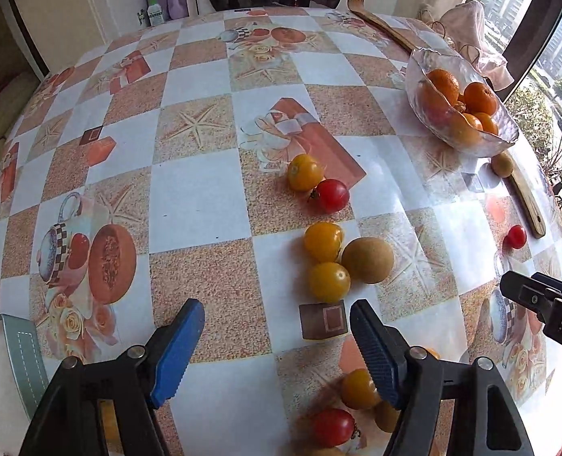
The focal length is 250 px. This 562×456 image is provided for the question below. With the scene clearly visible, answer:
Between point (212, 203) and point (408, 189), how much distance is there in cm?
13.3

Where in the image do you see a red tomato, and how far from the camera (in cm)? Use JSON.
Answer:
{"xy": [332, 427], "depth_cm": 8.9}

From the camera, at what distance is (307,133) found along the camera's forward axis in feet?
0.564

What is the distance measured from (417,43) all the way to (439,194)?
11.74 inches

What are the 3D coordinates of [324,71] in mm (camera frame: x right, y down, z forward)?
(43, -153, 206)

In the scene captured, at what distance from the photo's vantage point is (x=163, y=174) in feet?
0.509

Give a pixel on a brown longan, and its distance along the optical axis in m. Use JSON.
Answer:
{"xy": [367, 260], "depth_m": 0.120}

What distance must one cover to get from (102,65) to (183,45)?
12.6 cm

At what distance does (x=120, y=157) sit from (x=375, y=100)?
0.222 m

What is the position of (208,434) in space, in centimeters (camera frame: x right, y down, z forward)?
(-4.0, 11.3, 9.8)

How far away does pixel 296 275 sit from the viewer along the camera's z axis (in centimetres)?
13.5

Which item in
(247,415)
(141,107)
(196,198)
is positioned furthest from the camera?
(141,107)

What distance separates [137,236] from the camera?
0.138 metres

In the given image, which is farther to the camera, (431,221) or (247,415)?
(431,221)

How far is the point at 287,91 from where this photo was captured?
0.190 m

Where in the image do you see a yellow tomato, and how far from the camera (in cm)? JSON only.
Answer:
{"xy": [305, 172], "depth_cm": 13.9}

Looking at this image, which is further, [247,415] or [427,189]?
[427,189]

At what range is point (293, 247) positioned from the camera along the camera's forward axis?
140 millimetres

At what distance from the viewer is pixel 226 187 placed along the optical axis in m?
0.153

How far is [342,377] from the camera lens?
4.50 inches
